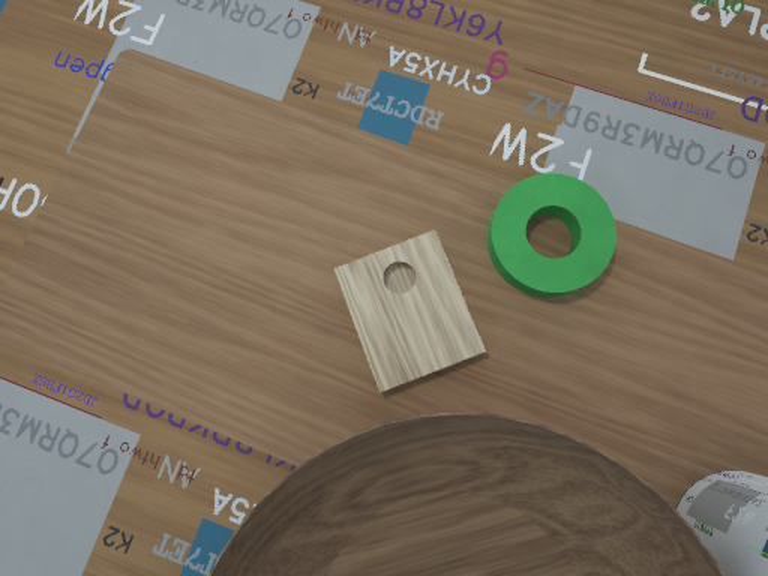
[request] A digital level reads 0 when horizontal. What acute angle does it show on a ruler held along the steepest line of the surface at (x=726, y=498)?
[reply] 90°
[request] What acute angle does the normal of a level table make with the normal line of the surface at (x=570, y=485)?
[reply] 49°
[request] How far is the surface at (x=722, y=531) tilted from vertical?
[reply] 0°
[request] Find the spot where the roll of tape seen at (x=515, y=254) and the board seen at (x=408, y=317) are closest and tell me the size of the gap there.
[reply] 1 inch
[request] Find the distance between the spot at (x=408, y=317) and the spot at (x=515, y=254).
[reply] 3 inches
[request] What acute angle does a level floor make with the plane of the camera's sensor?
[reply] 10°
